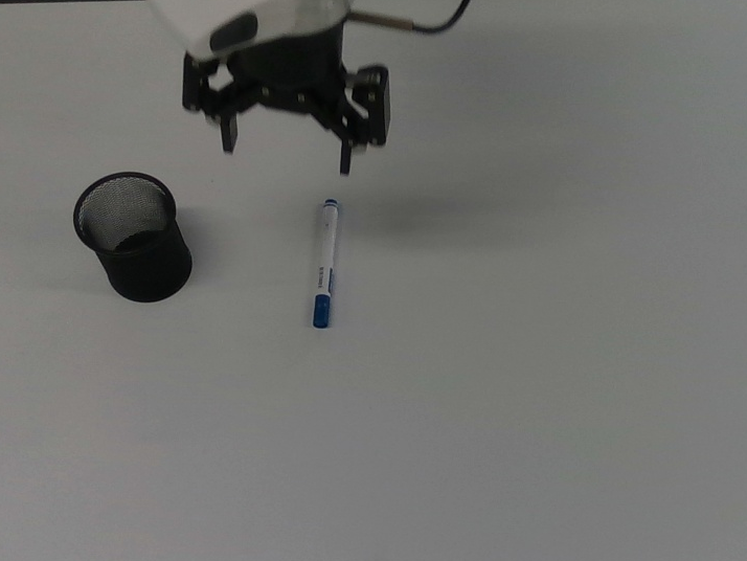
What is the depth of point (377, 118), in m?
0.672
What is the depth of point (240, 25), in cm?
54.7
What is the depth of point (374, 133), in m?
0.686
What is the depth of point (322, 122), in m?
0.676
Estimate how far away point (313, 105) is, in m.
0.659
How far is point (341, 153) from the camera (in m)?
0.713
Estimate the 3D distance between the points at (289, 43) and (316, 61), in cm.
2.7
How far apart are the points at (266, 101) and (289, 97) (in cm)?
1.9
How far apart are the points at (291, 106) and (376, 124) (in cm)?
6.3
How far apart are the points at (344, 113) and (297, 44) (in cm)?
11.4
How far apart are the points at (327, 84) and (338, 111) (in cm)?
3.4
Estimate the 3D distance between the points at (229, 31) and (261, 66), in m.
0.063
